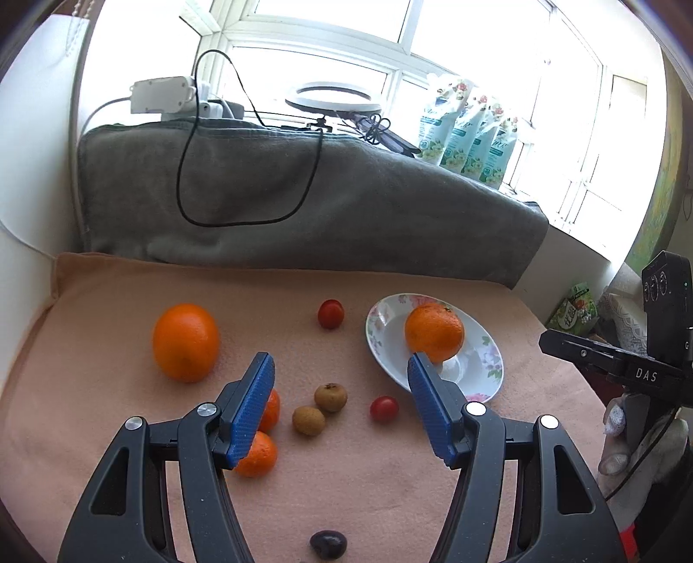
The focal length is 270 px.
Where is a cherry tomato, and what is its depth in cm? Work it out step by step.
Location: (330, 313)
Edge pixels: (330, 299), (330, 329)
Apparent span = 329 − 299 = 30 px
True span ≈ 3.4 cm
Depth = focal length × true span / apparent span = 270 × 3.4 / 30 = 30.6 cm
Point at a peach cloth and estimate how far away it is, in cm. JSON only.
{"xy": [369, 476], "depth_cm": 17.4}
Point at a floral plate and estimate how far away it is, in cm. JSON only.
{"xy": [475, 368], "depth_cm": 28.6}
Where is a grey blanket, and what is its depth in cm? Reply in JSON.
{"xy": [376, 210], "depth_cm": 32.4}
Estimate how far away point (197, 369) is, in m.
0.19
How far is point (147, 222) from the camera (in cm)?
27.5
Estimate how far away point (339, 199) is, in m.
0.31
